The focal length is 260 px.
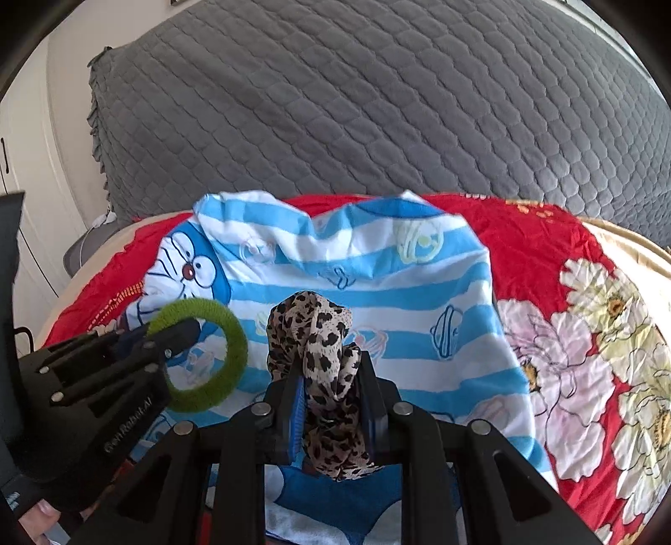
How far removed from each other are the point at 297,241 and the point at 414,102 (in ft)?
1.097

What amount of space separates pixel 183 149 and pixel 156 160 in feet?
0.297

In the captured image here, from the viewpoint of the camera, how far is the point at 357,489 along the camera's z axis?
0.363 feet

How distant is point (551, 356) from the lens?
140mm

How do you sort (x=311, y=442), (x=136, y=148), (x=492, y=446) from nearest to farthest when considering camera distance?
(x=492, y=446)
(x=311, y=442)
(x=136, y=148)

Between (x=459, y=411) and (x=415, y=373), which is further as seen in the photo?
(x=415, y=373)

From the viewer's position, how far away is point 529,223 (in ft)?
0.817

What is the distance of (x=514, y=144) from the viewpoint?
321mm

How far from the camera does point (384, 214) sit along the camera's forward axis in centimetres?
18.4

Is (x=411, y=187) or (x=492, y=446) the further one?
(x=411, y=187)

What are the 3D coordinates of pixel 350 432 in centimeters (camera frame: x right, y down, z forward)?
(0.7, 5.6, 9.3)

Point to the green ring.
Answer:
[229,356]

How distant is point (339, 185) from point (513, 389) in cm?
42.1

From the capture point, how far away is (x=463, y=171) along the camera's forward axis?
375 millimetres

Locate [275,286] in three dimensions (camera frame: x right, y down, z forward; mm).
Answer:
(-56, -6, 247)

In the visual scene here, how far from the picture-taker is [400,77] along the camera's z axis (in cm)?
30.2

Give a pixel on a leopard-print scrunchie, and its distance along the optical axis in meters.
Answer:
[319, 331], 0.102 meters

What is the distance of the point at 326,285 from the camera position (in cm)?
23.5

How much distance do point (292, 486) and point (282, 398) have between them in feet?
0.276
